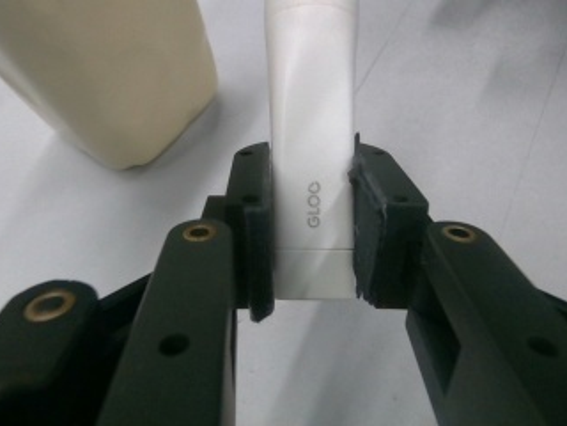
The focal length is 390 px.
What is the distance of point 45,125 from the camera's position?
226mm

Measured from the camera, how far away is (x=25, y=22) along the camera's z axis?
0.119 meters

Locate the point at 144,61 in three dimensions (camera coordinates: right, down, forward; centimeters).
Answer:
(-5.8, -6.3, 15.9)

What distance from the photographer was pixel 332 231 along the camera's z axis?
106 millimetres

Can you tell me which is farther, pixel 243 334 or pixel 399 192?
pixel 243 334

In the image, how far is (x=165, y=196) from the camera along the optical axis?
0.195 meters

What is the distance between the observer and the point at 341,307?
161mm

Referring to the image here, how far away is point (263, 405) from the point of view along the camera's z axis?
14.7cm

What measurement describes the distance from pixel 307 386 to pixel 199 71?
5.98 inches

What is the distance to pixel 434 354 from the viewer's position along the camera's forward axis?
0.073 meters

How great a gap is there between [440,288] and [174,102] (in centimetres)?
15.7

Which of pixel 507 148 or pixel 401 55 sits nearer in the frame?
pixel 507 148

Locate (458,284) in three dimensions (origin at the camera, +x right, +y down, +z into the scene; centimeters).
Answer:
(2.9, 1.2, 6.3)

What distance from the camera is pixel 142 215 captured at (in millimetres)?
191

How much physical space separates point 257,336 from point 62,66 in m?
0.125

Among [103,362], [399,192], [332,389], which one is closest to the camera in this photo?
[103,362]

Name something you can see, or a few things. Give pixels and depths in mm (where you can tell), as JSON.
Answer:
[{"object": "tube", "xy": [314, 189]}, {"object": "cup", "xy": [101, 80], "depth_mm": 147}]

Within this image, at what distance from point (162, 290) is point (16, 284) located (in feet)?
0.529
